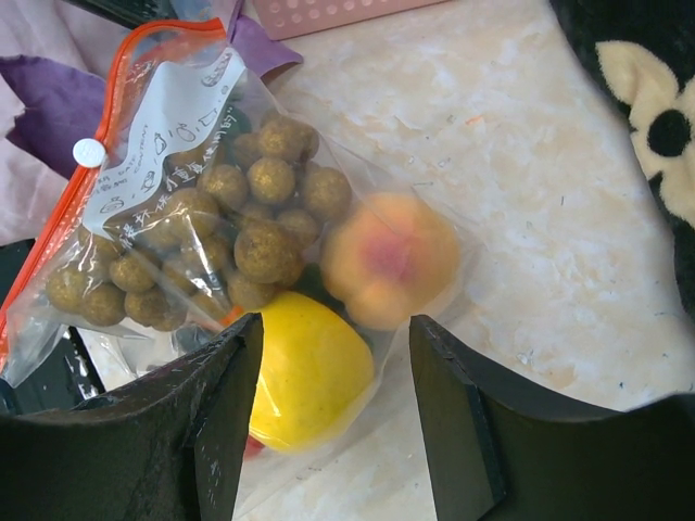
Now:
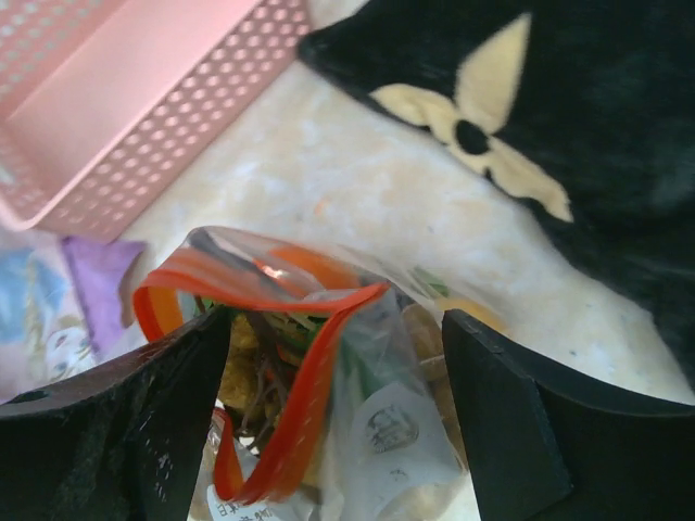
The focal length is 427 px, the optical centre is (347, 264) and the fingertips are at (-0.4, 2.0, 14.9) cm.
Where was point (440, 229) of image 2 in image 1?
[571, 205]
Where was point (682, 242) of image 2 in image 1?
out of view
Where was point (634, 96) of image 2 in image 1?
out of view
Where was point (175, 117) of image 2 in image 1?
out of view
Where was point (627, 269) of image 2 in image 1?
out of view
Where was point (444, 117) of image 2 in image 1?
[657, 100]
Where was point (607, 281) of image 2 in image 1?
out of view
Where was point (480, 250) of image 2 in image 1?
[596, 245]
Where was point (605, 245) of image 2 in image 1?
out of view
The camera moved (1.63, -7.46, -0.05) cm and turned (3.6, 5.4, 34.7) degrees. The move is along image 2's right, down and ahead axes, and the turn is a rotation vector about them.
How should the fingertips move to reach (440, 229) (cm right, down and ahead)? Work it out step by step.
Match in image 1: (571, 205)
Lens distortion: small
Corrected for the turn = (571, 205) rotated by (-3.6, -5.4, -34.7) degrees = (461, 133)
Shift in y = 133 − 229 = -96 px
Pixels from centre = 133 − 264 = -131 px
Depth = (focal length × move down − pixels from centre × move ahead) ÷ shift = (427 × (-7.46) − (-131) × (-0.05)) ÷ (-96) = (-3185.42 − 6.55) ÷ (-96) = -3191.97 ÷ (-96) = 33.2 cm
Right of the camera = (x − centre x) × depth ÷ focal length = (440 − 347) × 33.2 ÷ 427 = 7.2 cm
Down from the camera = (y − centre y) × depth ÷ focal length = (229 − 264) × 33.2 ÷ 427 = -2.7 cm
Offset = (right, down, depth) − fingertips = (7.2, -2.7, 33.2) − (-0.4, 2.0, 14.9) = (7.6, -4.7, 18.3) cm
Is that point where the fingertips would close? no
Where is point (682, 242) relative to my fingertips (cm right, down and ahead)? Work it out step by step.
Match in image 1: out of view, so can't triangulate
Depth by eye ≈ 21.0 cm
Right of the camera ≈ 16.7 cm
Down from the camera ≈ -1.1 cm
Offset = (right, down, depth) − fingertips = (16.7, -1.1, 21.0) − (-0.4, 2.0, 14.9) = (17.1, -3.1, 6.1) cm
Is that point where the fingertips would close? no
